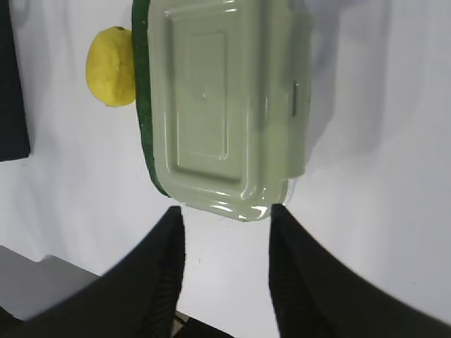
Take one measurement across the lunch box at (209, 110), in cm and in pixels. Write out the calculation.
Actual span ~ 10.6 cm
Opposite edges: (151, 110), (309, 110)
Apparent span = 309 - 151 = 158 px
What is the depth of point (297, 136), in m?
0.197
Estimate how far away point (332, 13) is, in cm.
21.7
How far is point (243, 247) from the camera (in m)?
0.294
